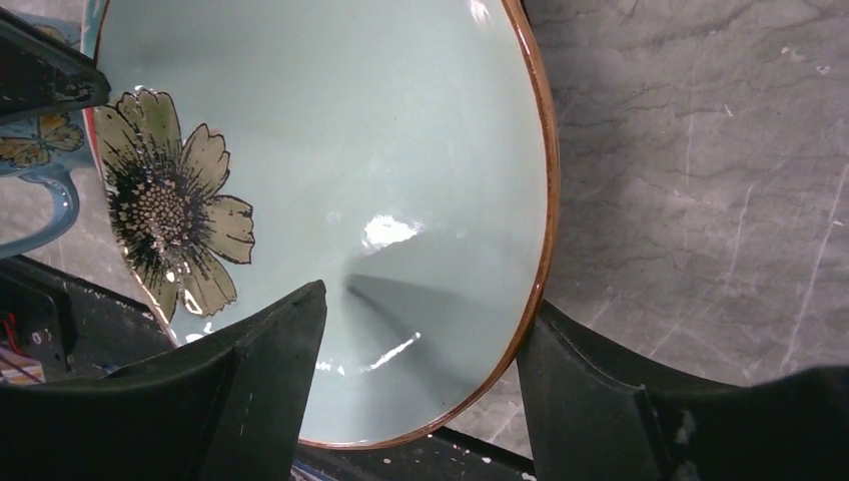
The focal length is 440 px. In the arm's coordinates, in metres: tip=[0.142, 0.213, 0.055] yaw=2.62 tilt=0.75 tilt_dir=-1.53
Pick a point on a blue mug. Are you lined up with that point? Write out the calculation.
Blue mug: pixel (45, 149)
Spot straight below the gripper: (415, 293)
Error right in the picture ≈ -0.219 m
Error up in the picture ≈ 0.044 m
Picture right, in the arm's axes = (cos(yaw), sin(yaw)) = (cos(2.62), sin(2.62)) = (-0.867, 0.498)
Picture up, in the arm's axes = (-sin(yaw), cos(yaw)) = (-0.498, -0.867)
Move = error right × picture right + error up × picture up = -0.219 × (-0.867, 0.498) + 0.044 × (-0.498, -0.867) = (0.168, -0.147) m
Target = tip + move = (0.142, 0.213) + (0.168, -0.147) = (0.310, 0.066) m
Length of the move = √(0.168² + (-0.147)²) = 0.223 m
Lined up (within 0.02 m)? 0.223 ≥ 0.02, so no
